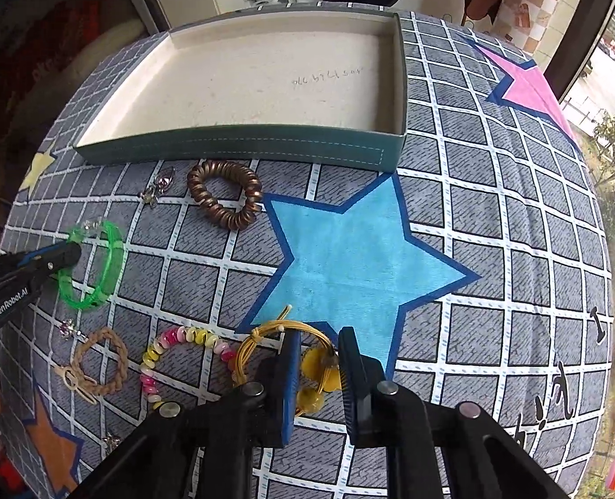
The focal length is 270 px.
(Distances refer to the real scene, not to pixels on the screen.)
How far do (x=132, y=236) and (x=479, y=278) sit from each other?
23.7 centimetres

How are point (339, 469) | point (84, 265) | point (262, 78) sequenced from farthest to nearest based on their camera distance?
1. point (262, 78)
2. point (84, 265)
3. point (339, 469)

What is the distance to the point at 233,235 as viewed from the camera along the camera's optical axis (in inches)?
6.50

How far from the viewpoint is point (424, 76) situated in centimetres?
20.2

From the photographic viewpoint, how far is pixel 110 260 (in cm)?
16.3

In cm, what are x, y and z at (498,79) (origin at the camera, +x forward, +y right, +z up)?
(20.1, 20.6, 19.4)

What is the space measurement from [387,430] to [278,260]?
112 mm

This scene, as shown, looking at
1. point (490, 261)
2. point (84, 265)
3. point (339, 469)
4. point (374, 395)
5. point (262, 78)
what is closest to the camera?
point (374, 395)

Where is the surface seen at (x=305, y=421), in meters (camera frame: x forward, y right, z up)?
(0.124, -0.002, -0.091)

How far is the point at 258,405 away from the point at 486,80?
1.091 feet

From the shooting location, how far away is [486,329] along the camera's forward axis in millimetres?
129

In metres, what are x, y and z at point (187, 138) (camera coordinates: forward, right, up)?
(0.164, -0.083, 0.078)

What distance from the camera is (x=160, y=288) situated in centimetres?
15.9

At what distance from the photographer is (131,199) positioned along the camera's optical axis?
0.19 m

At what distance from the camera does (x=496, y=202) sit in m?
0.15

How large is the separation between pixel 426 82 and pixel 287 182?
0.543 ft

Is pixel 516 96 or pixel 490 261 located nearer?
pixel 490 261

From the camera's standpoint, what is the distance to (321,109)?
0.19 meters

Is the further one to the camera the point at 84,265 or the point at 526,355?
the point at 84,265

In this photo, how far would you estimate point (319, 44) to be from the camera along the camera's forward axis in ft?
0.75

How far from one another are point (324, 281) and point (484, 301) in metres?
0.10

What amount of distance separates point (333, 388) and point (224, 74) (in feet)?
0.92

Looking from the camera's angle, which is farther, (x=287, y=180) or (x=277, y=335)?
(x=287, y=180)
